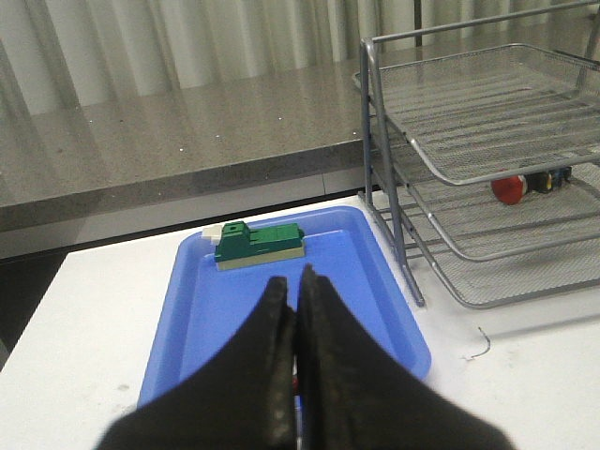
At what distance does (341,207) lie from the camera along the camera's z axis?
658 mm

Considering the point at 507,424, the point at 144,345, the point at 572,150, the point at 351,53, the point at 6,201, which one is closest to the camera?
the point at 507,424

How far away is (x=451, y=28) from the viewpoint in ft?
1.656

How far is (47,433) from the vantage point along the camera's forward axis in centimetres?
42.6

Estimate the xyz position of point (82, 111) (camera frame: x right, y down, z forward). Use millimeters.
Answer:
(-552, -236, 1175)

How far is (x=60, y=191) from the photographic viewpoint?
70.3cm

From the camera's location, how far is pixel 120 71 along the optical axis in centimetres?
121.4

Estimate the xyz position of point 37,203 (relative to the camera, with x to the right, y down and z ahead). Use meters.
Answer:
(-0.390, -0.001, 0.689)

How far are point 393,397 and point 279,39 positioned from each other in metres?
1.284

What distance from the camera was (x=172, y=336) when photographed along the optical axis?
487 millimetres

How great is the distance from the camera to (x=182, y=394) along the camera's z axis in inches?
2.64

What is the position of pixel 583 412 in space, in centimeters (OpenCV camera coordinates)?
(22.3, 16.4, 36.4)

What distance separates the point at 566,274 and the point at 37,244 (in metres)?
0.732

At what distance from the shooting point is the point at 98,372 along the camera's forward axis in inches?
19.16

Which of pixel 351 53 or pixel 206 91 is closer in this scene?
pixel 206 91

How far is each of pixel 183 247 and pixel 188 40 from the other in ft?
2.463

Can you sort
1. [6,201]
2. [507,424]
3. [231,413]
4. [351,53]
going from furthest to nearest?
[351,53], [6,201], [507,424], [231,413]

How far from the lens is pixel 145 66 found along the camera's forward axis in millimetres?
1214

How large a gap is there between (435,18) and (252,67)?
0.532 metres

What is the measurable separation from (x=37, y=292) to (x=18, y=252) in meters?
0.080

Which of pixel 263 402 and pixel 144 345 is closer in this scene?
pixel 263 402

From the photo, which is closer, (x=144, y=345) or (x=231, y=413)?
(x=231, y=413)

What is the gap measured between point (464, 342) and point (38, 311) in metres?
0.519
